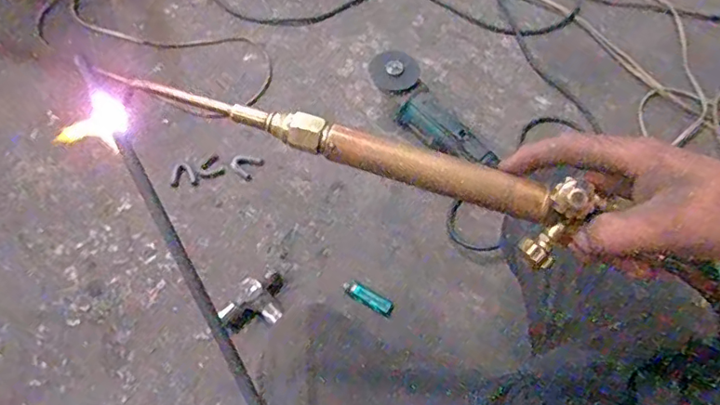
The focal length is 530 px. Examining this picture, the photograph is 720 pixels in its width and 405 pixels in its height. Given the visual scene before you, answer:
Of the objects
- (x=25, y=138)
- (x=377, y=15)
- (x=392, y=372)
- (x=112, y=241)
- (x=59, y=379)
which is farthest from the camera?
(x=377, y=15)

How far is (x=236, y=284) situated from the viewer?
82.5cm

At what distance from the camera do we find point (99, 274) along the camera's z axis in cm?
86.0

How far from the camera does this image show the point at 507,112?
3.308 feet

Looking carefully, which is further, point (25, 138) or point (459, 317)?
point (25, 138)

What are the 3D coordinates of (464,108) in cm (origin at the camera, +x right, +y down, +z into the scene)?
(19.7, -17.8, 100.5)

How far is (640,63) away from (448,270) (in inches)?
23.79

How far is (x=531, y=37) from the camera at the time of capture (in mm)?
1098

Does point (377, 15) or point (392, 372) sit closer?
point (392, 372)

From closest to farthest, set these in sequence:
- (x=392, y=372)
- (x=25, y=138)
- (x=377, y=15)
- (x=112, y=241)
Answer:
(x=392, y=372), (x=112, y=241), (x=25, y=138), (x=377, y=15)

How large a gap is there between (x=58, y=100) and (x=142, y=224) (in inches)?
13.35

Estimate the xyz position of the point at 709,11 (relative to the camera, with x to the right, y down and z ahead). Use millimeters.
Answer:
(796, -436, 1218)

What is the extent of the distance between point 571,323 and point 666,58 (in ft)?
2.654

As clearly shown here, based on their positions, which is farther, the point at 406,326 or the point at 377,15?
the point at 377,15

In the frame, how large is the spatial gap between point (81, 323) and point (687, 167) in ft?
2.742

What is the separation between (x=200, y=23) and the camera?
3.574 ft

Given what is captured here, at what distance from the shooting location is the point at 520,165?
1.220 feet

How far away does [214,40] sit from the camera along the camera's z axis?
107.1cm

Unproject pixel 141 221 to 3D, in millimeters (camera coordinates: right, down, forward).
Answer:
(-366, 32, 897)

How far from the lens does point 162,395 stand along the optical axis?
2.600ft

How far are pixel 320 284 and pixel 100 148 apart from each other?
48.9cm

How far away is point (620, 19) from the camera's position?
1.126 m

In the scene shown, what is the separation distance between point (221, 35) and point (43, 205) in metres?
0.463
